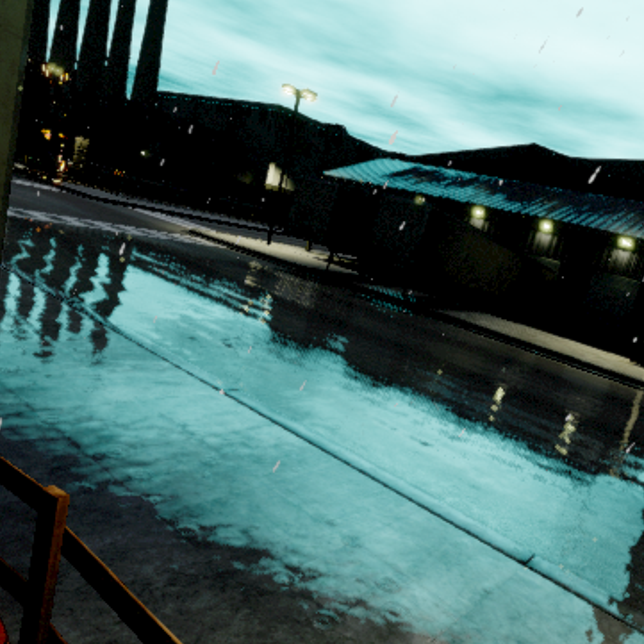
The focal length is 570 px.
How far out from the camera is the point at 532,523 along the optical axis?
698 cm

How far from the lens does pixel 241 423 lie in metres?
7.74

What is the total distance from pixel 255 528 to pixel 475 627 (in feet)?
6.94

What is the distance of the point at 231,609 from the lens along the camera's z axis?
425 centimetres

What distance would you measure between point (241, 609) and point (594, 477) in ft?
23.3

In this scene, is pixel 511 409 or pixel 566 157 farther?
pixel 566 157

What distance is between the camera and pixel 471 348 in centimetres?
1875

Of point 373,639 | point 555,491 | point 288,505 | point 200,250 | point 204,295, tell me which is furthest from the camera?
point 200,250

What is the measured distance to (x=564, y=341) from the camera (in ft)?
79.9

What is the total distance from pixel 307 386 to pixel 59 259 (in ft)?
35.2

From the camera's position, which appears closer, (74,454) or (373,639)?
(373,639)

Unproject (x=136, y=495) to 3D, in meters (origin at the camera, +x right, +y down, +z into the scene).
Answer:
(-1.66, 1.61, 5.58)

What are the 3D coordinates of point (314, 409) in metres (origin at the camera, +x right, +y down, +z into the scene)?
(-0.06, 1.48, 9.66)

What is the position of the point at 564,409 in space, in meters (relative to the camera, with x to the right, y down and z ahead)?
(5.99, 2.16, 13.23)

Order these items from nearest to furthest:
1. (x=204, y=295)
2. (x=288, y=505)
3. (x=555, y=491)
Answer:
(x=288, y=505) < (x=555, y=491) < (x=204, y=295)

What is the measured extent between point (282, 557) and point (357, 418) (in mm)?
4786

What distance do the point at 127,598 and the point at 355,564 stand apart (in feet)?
9.36

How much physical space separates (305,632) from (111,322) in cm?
840

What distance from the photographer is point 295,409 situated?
947 centimetres

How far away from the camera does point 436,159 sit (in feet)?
133

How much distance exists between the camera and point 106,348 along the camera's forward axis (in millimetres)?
9744

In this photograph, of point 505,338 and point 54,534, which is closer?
point 54,534

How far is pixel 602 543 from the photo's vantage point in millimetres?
6783
